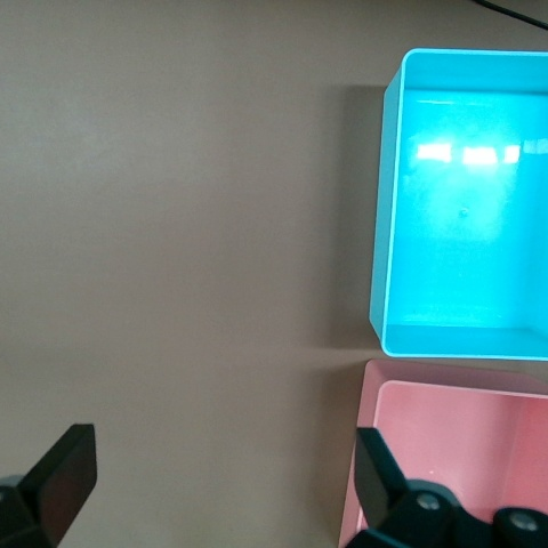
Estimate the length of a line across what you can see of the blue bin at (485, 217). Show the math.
True span: about 31.5 cm
Edge pixels: (491, 358), (501, 51)
Span in the image = sqrt((501 - 491)^2 + (358 - 51)^2) = 307 px
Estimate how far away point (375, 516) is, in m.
0.120
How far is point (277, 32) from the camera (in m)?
0.525
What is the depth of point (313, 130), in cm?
54.2
